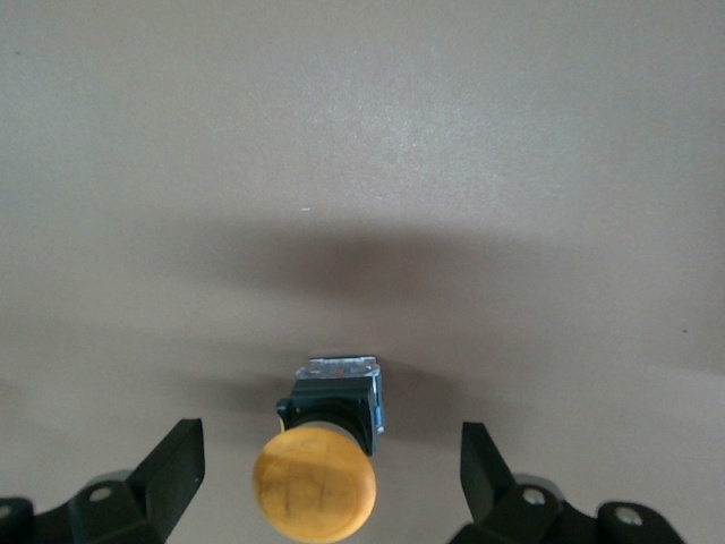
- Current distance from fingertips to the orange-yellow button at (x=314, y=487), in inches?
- 1.4 inches
